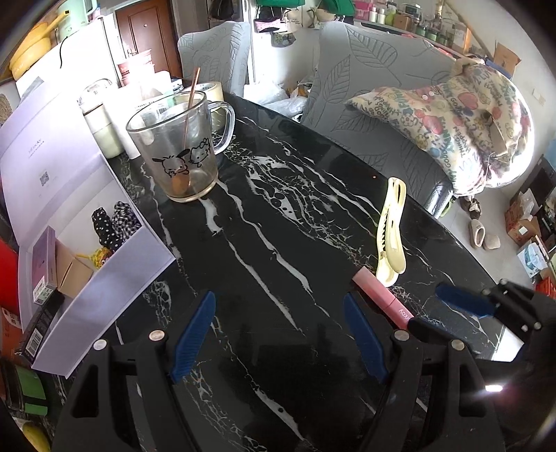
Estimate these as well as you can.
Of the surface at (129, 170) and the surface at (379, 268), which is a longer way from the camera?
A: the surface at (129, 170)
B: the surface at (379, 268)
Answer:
A
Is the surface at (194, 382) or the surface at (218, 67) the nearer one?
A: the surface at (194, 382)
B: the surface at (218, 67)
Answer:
A
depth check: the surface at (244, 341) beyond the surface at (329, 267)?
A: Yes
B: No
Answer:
B
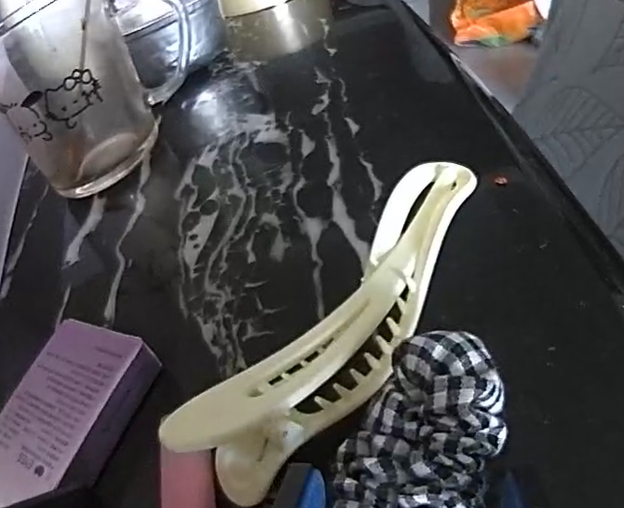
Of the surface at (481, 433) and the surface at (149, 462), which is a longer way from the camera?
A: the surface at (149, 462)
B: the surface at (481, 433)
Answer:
A
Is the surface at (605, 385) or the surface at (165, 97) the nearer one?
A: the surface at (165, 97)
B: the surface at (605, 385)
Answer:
B
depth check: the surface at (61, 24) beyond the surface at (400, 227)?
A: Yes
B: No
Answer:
A
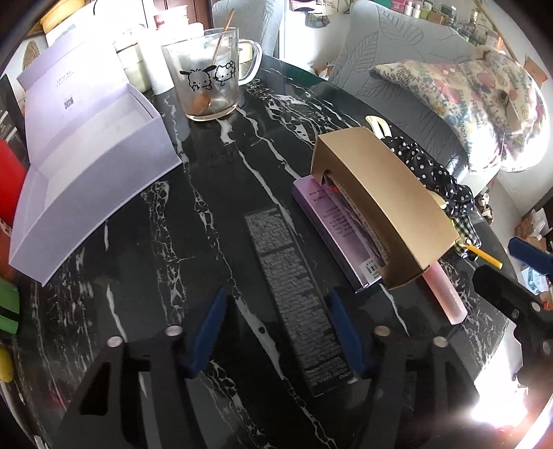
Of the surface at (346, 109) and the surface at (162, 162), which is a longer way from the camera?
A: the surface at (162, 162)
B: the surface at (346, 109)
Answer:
B
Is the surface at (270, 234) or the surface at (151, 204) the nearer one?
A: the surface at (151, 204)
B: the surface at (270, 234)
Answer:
B
